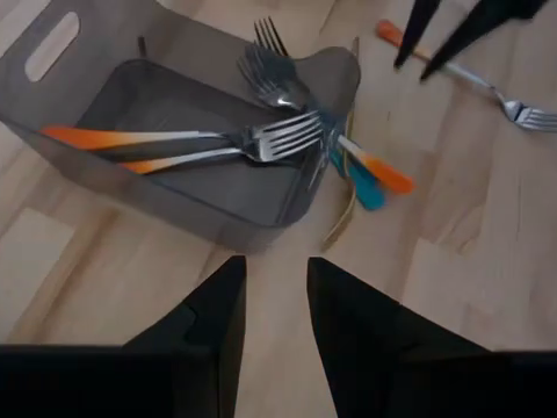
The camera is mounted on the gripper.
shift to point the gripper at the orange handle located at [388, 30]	Right 5.0 inches, then up 3.9 inches
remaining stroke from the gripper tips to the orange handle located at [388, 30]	12.1 inches
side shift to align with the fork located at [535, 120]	Right 10.1 inches
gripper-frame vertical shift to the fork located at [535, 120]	Up 0.7 inches
